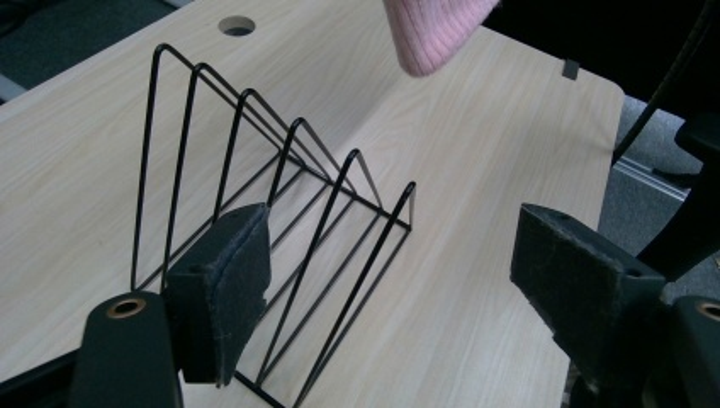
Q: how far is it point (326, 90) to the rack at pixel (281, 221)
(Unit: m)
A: About 0.192 m.
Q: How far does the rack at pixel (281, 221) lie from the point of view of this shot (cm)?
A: Looks like 35.3 cm.
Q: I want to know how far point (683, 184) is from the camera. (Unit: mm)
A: That's 1397 mm.
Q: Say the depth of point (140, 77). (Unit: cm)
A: Estimated at 42.8 cm.
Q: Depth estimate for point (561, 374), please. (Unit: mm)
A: Close to 308 mm.
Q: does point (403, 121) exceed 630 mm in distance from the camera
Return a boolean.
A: false
